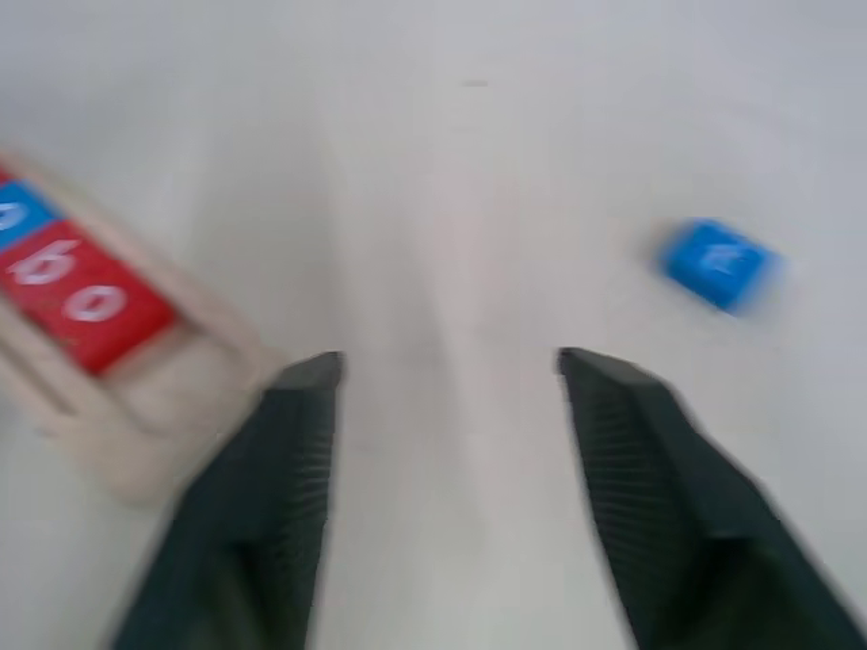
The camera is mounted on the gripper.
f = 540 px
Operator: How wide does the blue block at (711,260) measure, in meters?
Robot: It's about 0.031 meters across.
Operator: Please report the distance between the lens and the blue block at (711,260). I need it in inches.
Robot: The depth is 7.5 inches.
